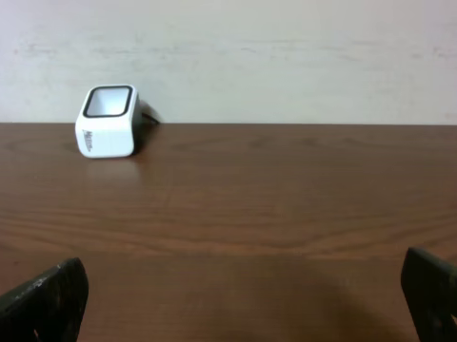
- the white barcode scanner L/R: left
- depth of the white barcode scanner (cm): 46.4
